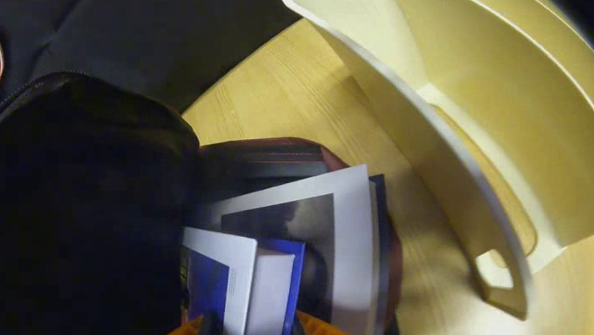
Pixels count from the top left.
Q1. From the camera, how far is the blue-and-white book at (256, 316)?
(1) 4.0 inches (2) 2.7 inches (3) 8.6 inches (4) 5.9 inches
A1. 1

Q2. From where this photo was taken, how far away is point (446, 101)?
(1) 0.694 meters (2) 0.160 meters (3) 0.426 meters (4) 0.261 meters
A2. 4

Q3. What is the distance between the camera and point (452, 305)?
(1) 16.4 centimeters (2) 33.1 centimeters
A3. 1

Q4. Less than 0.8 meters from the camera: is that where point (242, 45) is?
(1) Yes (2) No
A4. 1

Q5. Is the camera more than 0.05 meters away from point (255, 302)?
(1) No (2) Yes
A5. 2

